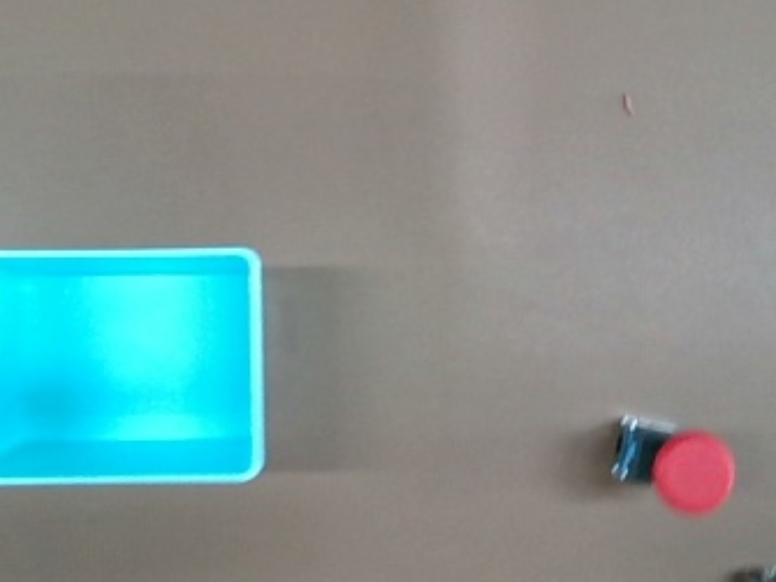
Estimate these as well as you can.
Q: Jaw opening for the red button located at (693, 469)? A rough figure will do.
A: 37 mm
